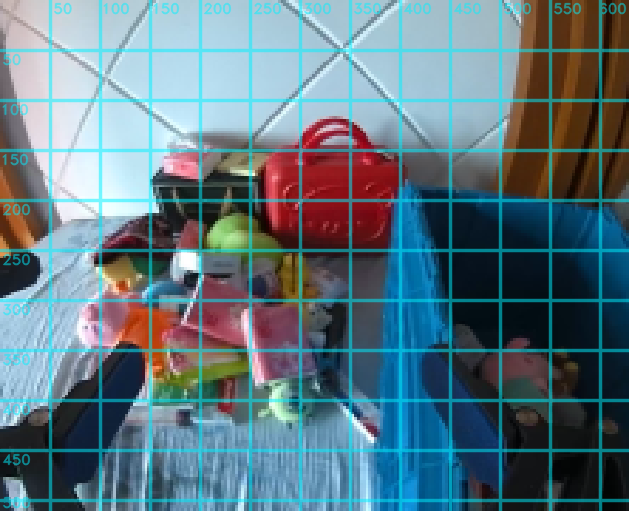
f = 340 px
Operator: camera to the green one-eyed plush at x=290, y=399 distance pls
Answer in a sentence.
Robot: The green one-eyed plush at x=290, y=399 lies at roughly 48.1cm from the camera.
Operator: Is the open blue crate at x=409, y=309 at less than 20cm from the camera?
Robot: Nope
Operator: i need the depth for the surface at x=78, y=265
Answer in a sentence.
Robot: Judging by eye, the surface at x=78, y=265 is 76.3cm from the camera.
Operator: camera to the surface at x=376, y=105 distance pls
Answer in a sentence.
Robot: The surface at x=376, y=105 has a depth from the camera of 75.9cm.
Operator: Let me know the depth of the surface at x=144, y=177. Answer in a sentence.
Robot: The surface at x=144, y=177 has a depth from the camera of 86.5cm.
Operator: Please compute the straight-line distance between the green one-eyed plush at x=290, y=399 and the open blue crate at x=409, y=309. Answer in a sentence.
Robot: From the green one-eyed plush at x=290, y=399 to the open blue crate at x=409, y=309 it is 26.3cm.
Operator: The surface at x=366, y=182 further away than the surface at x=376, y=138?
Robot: Nope
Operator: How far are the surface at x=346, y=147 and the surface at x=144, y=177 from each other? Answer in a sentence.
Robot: The distance of the surface at x=346, y=147 from the surface at x=144, y=177 is about 58.3cm.
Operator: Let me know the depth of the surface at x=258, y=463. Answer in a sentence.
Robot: The distance between the lens and the surface at x=258, y=463 is 44.2cm.
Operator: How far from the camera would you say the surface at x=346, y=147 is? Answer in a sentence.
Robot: The distance between the lens and the surface at x=346, y=147 is 69.7cm.
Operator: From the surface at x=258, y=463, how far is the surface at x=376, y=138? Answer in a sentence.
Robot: The actual distance between the surface at x=258, y=463 and the surface at x=376, y=138 is close to 76.3cm.
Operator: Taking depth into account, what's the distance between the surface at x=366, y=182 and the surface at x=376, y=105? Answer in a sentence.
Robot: distance from the surface at x=366, y=182 to the surface at x=376, y=105 is roughly 24.7cm
